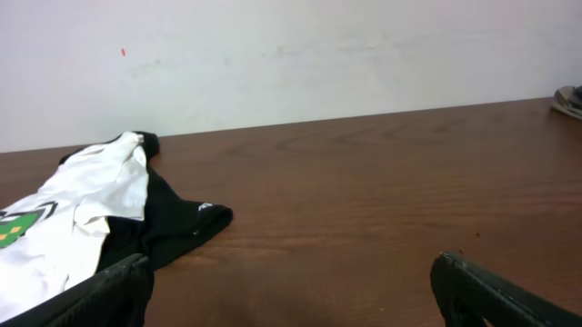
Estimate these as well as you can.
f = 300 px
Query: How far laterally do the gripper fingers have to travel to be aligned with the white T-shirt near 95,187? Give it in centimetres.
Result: Best guess: 25.9 cm to the left.
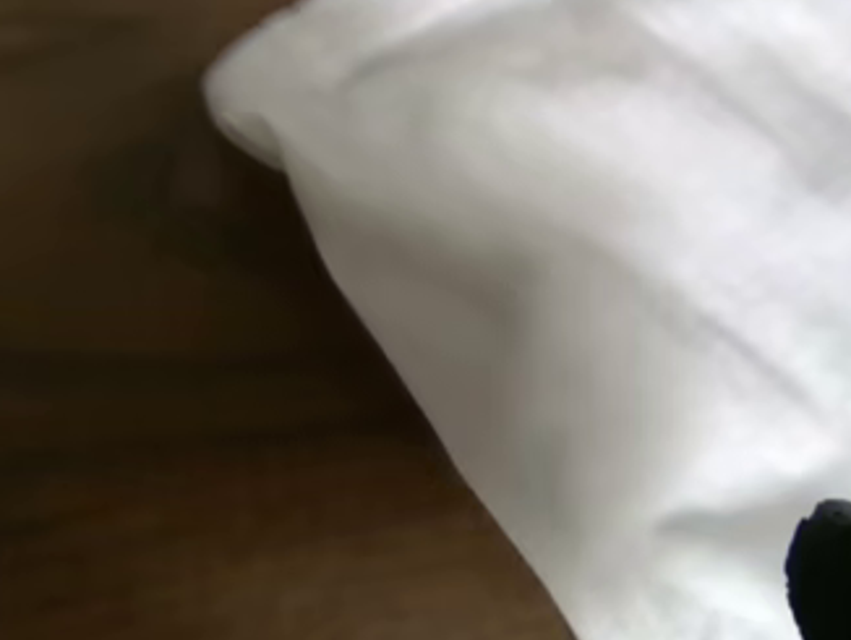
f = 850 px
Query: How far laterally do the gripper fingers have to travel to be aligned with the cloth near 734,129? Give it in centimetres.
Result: Best guess: 8.0 cm to the right.
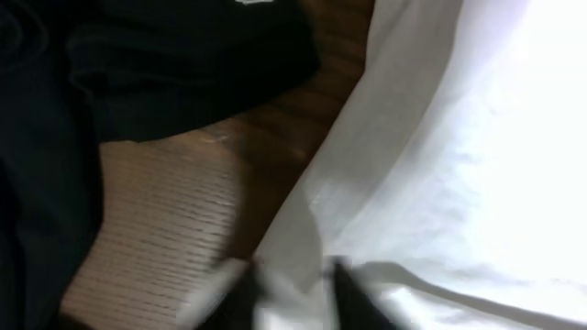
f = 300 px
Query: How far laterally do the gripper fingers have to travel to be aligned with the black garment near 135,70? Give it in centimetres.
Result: Best guess: 6.5 cm to the left.
